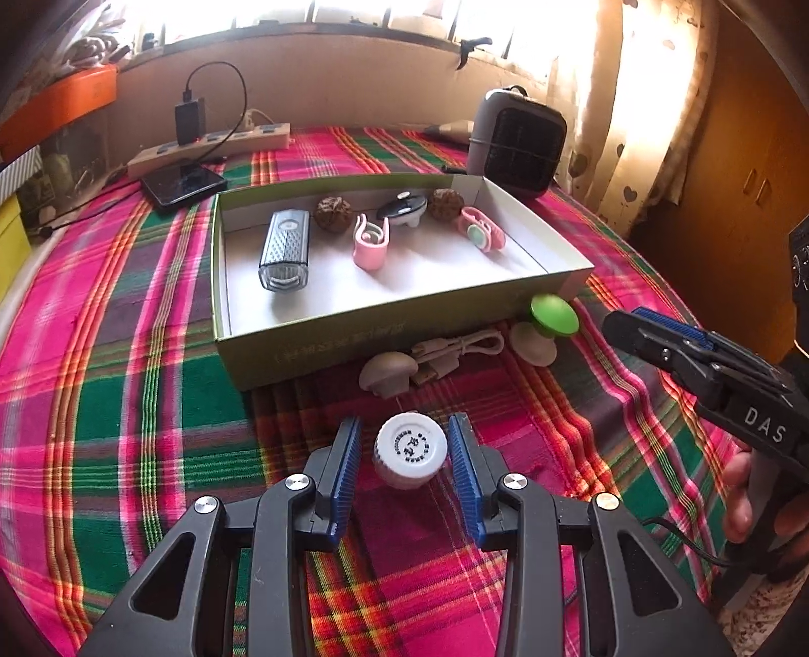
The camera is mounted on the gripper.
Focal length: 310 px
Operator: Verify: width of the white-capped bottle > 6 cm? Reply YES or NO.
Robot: NO
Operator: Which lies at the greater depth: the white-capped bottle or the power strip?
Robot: power strip
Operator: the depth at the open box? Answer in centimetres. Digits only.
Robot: 14.3
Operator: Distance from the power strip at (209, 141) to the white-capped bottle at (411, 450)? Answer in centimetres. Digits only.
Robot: 46.2
